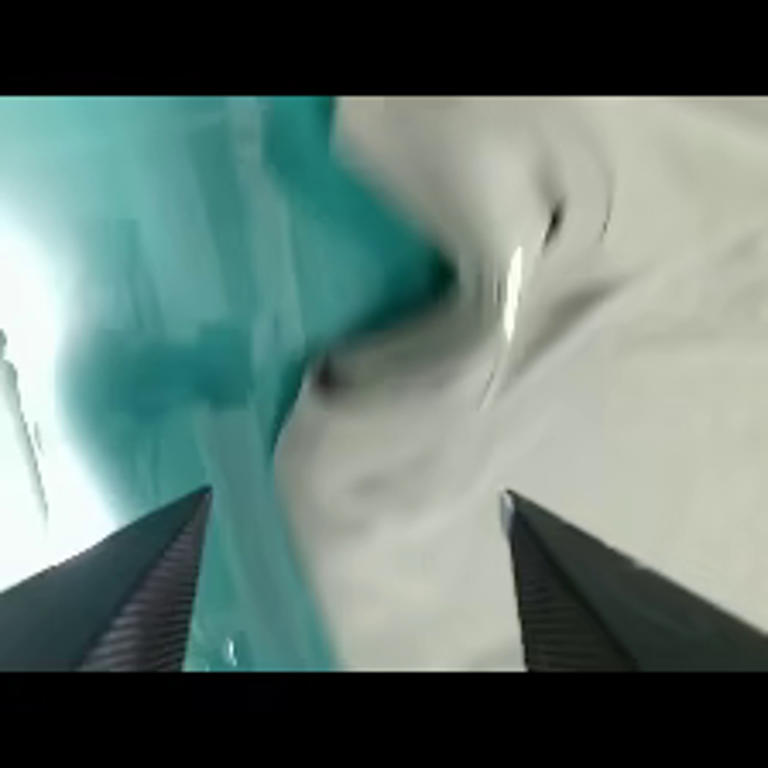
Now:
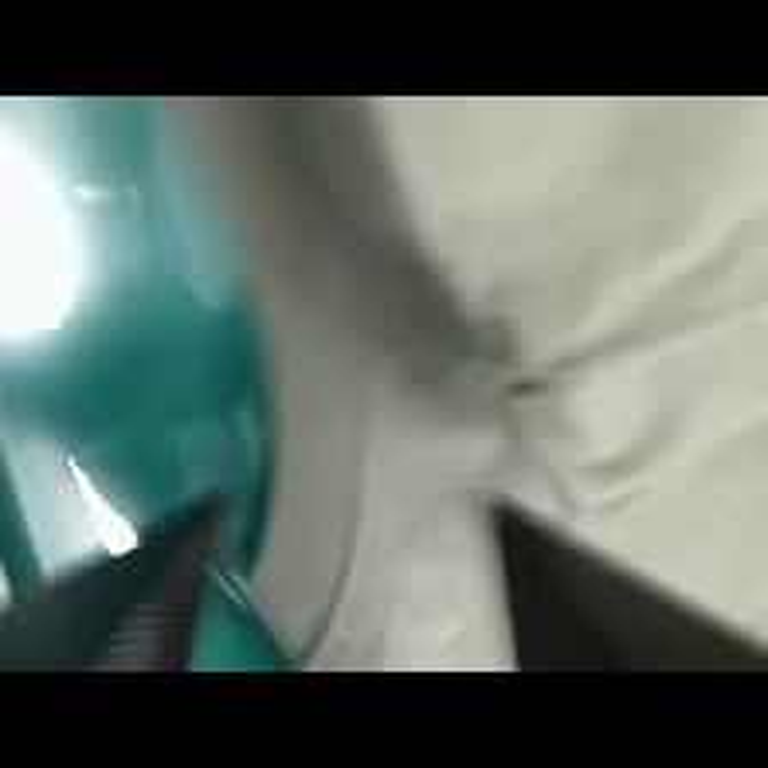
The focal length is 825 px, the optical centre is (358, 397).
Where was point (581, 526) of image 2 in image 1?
[462, 511]
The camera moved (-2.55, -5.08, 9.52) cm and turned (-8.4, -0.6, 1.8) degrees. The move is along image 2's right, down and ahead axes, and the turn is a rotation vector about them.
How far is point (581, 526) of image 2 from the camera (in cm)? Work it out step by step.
Same point in image 1: (462, 511)
Lens distortion: small
With the camera's turn undone = (462, 511) rotated by (8.4, 0.6, -1.8) degrees = (471, 386)
Disparity in y = 386 - 526 = -140 px
Pixels from centre = 386 - 397 = -11 px
Depth = (focal length * move down - pixels from centre * move ahead) / disparity = (825 * (-5.08) - (-11) * 9.52) / (-140) = (-4191 - (-104.72)) / (-140) = -4086.28 / (-140) = 29.2 cm
